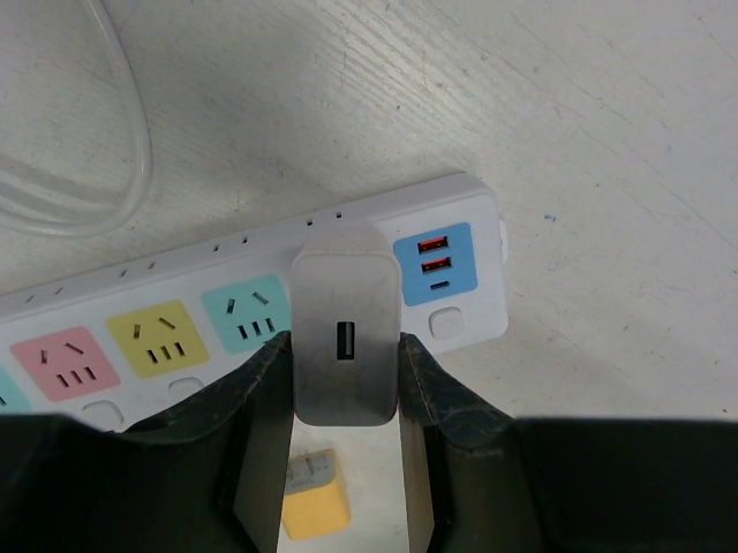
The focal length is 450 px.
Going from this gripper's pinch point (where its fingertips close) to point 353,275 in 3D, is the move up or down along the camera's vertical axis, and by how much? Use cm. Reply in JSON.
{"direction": "up", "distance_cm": 1.8}

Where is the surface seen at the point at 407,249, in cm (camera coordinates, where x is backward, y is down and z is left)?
(-19.3, -1.3, -2.0)

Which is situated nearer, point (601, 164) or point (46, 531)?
point (46, 531)

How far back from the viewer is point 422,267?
200 millimetres

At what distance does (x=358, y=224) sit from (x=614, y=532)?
0.538 ft

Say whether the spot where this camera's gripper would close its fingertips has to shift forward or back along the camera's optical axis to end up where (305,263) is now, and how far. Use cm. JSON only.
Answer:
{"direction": "back", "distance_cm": 2.3}

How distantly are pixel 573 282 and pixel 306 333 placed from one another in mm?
181

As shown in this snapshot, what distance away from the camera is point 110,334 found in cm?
19.4

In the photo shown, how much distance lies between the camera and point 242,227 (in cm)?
21.1

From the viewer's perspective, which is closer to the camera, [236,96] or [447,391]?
[447,391]

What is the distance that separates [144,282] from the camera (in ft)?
0.61

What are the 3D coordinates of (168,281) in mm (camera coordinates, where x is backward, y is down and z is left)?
(-186, 0, 79)

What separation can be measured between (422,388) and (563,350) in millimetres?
216

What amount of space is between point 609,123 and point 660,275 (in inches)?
3.99

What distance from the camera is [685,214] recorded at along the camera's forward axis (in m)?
0.24

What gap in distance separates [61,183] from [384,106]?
14.1 centimetres

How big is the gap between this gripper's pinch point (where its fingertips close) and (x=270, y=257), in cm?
5.5

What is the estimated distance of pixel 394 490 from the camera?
12.41 inches

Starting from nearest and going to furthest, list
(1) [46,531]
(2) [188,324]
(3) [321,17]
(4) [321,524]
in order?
(1) [46,531] < (3) [321,17] < (2) [188,324] < (4) [321,524]

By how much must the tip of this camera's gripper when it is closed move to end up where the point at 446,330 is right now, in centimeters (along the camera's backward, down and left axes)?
(-6.6, 0.7, -4.6)

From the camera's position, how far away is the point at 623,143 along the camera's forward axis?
0.709 feet

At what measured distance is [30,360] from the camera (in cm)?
19.4

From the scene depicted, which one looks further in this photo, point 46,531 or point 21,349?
point 21,349

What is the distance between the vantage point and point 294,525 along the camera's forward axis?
27.4cm

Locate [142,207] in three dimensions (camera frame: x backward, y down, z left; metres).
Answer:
(-0.200, -0.032, 0.097)

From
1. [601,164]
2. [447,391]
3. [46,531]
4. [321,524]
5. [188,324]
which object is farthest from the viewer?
[321,524]

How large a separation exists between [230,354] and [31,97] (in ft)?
0.42
